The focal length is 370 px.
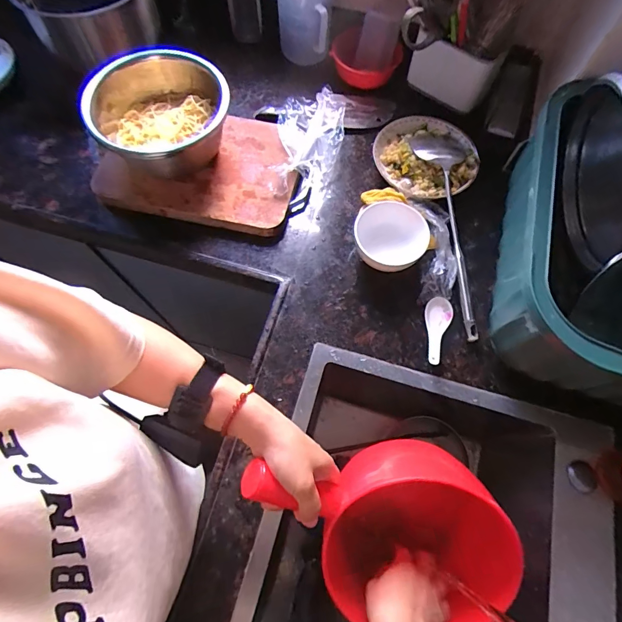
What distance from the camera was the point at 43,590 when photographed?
0.646 ft

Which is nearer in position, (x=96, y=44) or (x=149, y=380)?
(x=149, y=380)

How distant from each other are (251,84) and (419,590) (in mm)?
898

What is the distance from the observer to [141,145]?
629 millimetres

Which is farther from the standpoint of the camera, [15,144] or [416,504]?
[15,144]

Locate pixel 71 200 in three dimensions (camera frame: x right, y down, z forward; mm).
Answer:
(-412, -190, 641)

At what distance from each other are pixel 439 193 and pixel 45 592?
66.3 centimetres

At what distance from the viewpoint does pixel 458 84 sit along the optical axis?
26.73 inches

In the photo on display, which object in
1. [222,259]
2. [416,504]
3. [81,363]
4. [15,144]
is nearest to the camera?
[81,363]

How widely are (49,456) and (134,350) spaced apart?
0.429ft

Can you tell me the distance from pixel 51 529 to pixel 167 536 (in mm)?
159

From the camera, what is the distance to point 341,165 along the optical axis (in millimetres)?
683

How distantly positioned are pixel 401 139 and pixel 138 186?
0.465 meters

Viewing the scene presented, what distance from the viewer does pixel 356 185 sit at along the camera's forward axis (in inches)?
26.65

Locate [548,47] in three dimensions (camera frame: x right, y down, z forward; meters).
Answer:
(0.468, -0.519, 0.736)

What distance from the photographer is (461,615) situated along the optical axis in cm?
41.5

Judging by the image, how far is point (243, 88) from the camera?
0.749 metres

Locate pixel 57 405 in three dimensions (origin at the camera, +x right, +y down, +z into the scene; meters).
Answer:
(-0.157, 0.058, 0.230)

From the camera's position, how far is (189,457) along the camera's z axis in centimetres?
37.3

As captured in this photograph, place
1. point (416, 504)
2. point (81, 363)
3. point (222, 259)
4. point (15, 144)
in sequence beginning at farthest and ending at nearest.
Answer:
point (15, 144) > point (222, 259) > point (416, 504) > point (81, 363)

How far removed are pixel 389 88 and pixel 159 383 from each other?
0.724 m

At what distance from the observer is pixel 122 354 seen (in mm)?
333

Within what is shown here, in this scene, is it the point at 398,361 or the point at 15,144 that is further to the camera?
the point at 15,144
